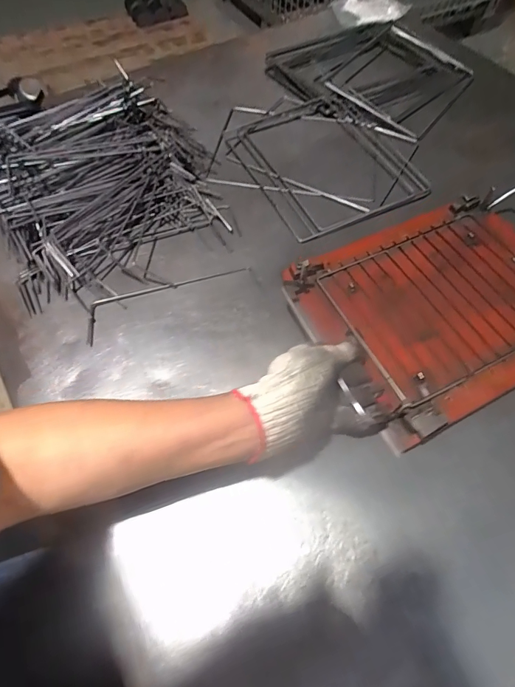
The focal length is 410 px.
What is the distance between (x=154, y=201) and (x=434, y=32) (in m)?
2.170

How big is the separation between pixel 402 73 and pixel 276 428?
0.723 metres

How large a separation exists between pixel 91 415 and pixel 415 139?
621mm

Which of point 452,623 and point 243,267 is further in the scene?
point 243,267

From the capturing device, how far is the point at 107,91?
0.617 metres

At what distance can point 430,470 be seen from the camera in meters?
0.395

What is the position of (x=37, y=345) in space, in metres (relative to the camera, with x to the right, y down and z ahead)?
(-0.250, 0.002, 0.473)

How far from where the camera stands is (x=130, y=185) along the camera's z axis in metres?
0.546

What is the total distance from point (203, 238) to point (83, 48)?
1.932 meters

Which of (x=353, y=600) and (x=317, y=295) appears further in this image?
(x=317, y=295)

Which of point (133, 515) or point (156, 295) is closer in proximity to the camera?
point (133, 515)

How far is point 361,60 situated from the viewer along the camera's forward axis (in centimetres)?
75.1

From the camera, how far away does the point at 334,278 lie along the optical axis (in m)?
0.500

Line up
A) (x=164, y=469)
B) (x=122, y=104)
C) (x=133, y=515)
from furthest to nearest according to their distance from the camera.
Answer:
1. (x=122, y=104)
2. (x=133, y=515)
3. (x=164, y=469)

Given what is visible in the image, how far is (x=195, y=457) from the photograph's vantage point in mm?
317

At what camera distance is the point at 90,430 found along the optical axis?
11.57 inches

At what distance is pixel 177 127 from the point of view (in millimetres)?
608

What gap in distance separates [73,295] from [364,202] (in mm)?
402

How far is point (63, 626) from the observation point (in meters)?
0.401

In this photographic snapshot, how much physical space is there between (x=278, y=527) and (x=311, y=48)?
80.7 centimetres

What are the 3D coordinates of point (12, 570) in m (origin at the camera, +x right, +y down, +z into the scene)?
(-0.252, 0.233, 0.427)

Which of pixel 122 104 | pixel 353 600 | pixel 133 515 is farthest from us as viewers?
pixel 122 104

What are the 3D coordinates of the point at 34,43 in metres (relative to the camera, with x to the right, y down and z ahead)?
(-0.953, -1.278, 1.772)
